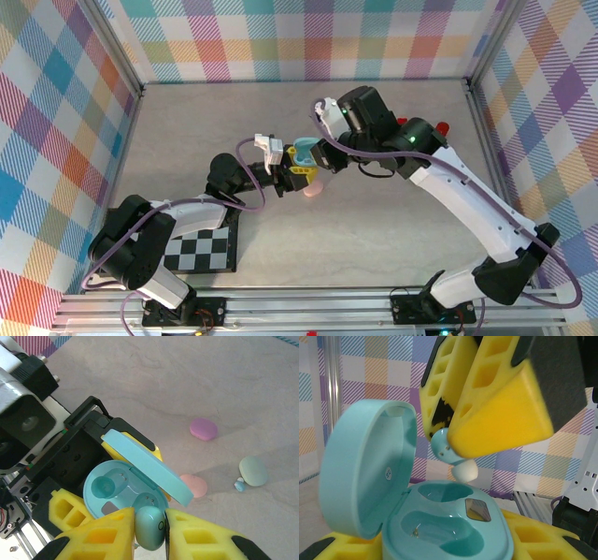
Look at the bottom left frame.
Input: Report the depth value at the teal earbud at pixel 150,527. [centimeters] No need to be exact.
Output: around 8cm
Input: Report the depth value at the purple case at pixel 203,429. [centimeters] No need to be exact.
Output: around 39cm
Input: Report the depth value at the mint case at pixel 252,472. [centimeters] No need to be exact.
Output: around 35cm
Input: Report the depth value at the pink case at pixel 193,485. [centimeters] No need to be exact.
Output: around 36cm
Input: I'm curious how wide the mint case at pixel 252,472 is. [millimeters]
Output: around 45mm
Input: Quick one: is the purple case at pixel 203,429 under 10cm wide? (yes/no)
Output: yes
